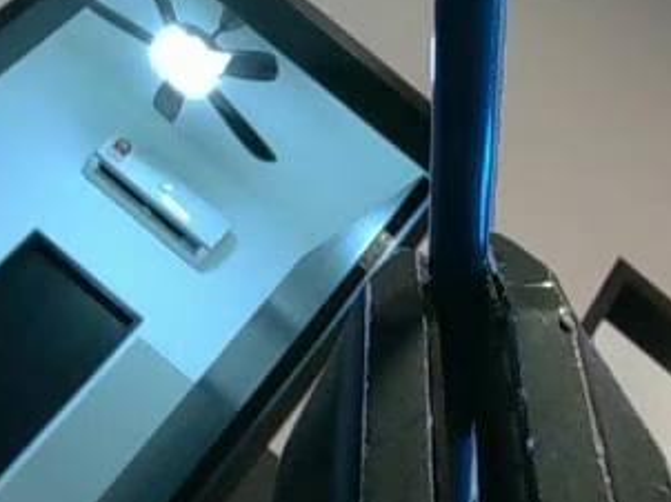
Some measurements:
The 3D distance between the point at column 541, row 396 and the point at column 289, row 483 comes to 22 mm.
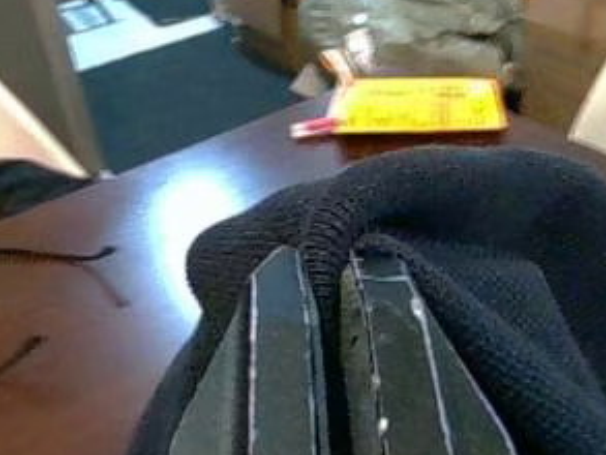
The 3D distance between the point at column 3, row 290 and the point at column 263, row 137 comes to 262 mm.
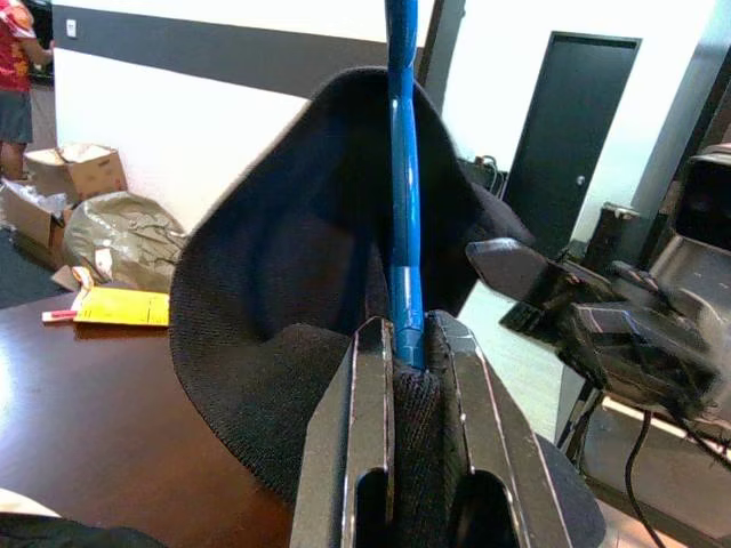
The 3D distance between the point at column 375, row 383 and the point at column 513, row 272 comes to 176 mm.
